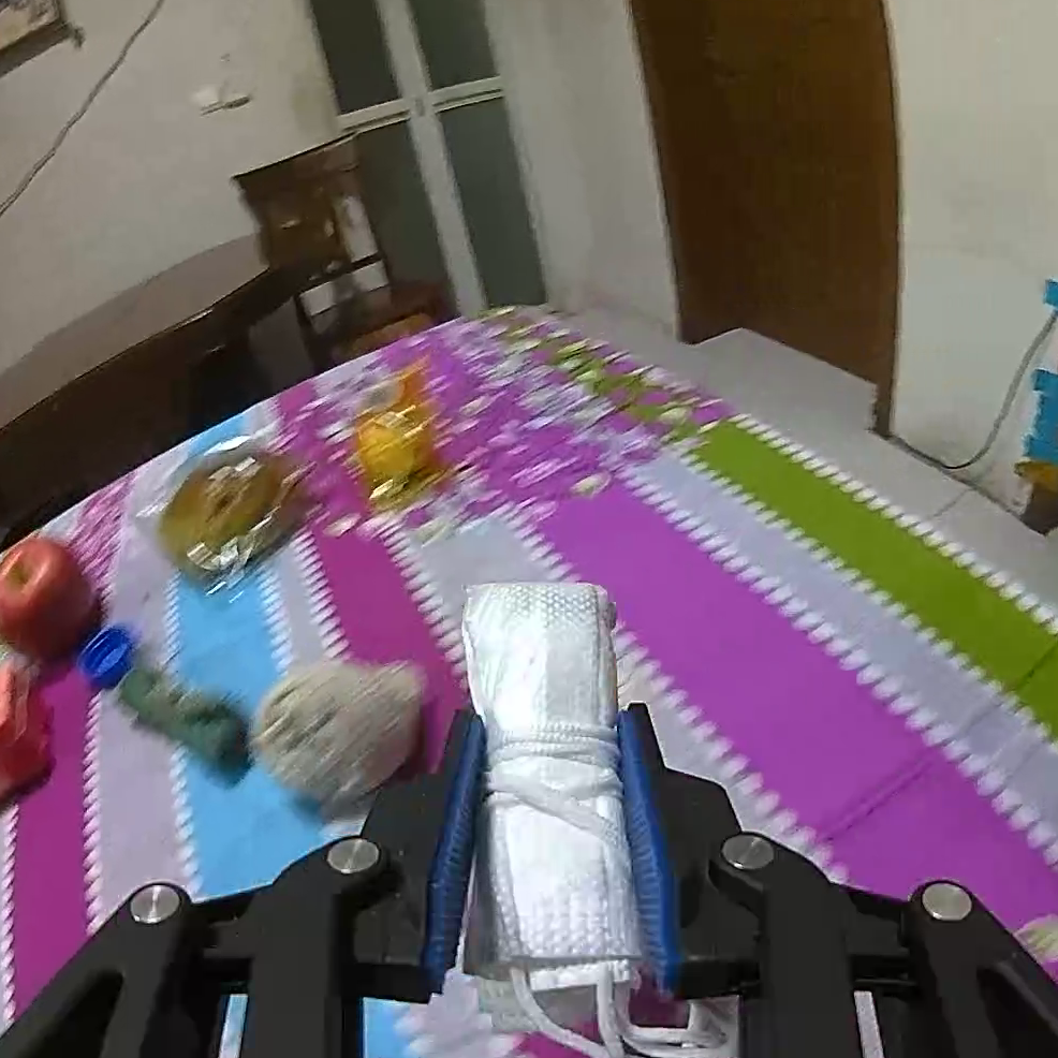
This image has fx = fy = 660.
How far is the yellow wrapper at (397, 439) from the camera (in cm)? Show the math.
True size ≈ 5.1 cm
Opposite edges: (353, 452), (434, 430)
Size in pixels = √((434 - 353)² + (452 - 430)²) = 84 px
Depth = focal length × true size / size in pixels = 660 × 5.1 / 84 = 40.1 cm
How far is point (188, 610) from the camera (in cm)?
34.3
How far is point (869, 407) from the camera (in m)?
1.742
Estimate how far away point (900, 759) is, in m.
0.198
